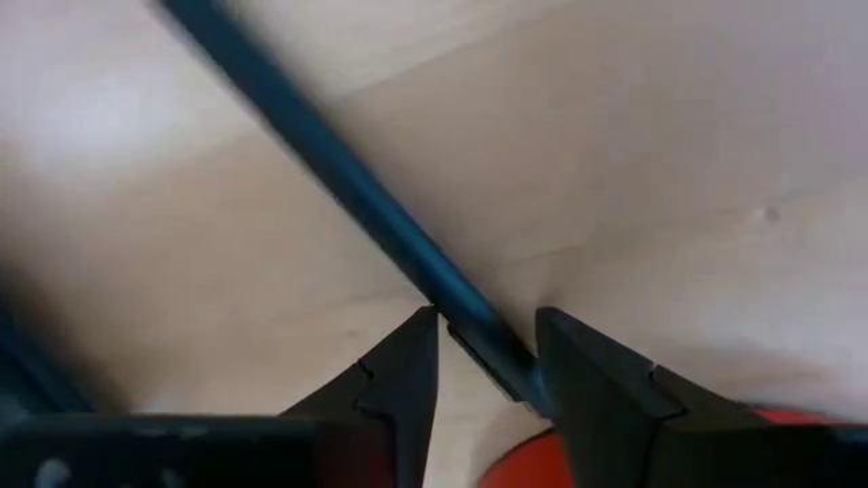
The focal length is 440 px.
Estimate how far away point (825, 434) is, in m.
0.035
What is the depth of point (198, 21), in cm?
8.4
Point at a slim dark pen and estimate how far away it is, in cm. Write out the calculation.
Position in the image: (339, 176)
Edge pixels: (348, 213), (381, 184)
Apparent size = sqrt((381 - 348)^2 + (213 - 184)^2) = 44 px
Actual size ≈ 1.0 cm
Distance from the camera = focal length * actual size / apparent size = 440 * 1.0 / 44 = 10.0 cm
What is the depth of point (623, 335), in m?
0.101
